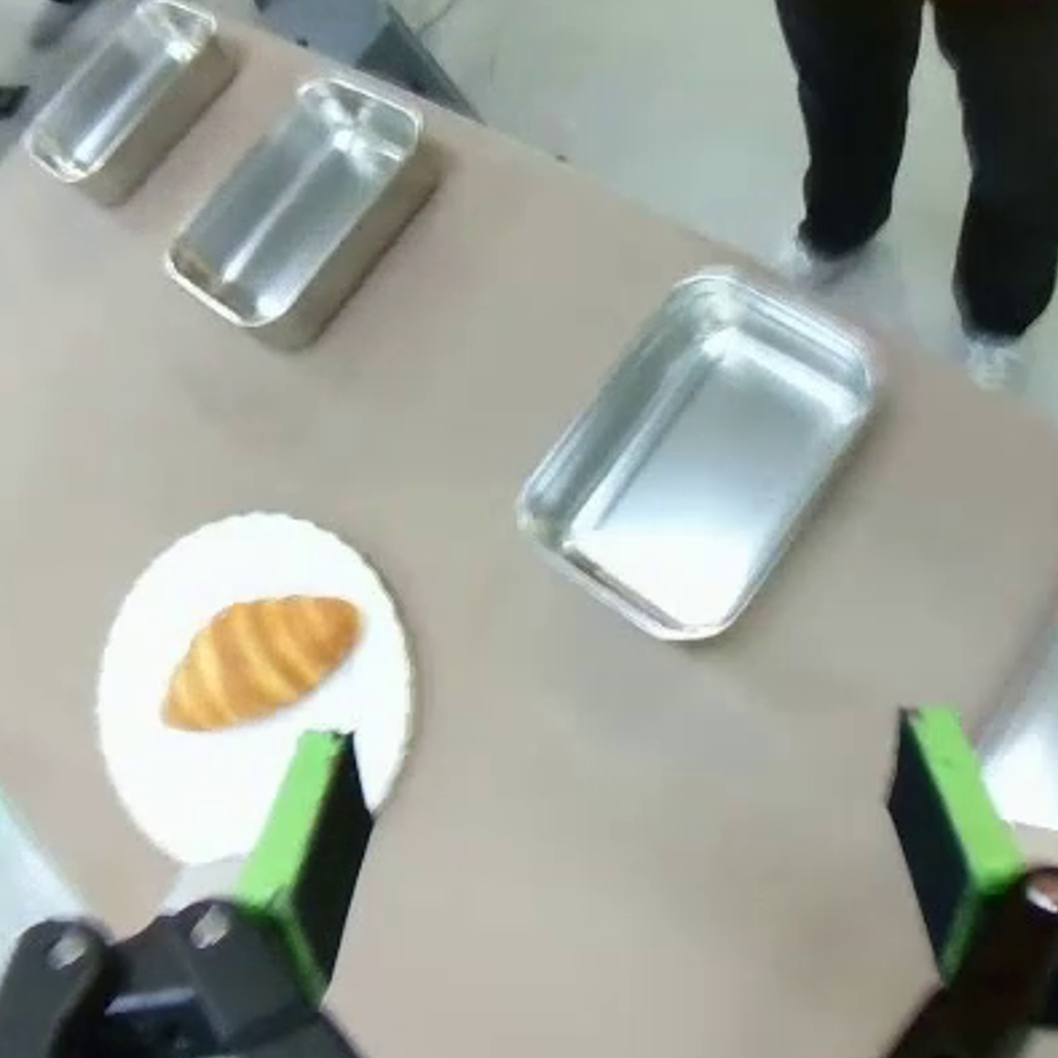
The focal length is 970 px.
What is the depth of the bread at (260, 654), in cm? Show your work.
True size ≈ 6.6 cm
Edges: (248, 600), (273, 713)
Size in pixels = √((273 - 248)² + (713 - 600)²) = 116 px
Depth = focal length × true size / size in pixels = 970 × 6.6 / 116 = 55.2 cm
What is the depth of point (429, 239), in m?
0.638
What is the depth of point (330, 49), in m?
1.373
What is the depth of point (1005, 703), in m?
0.459
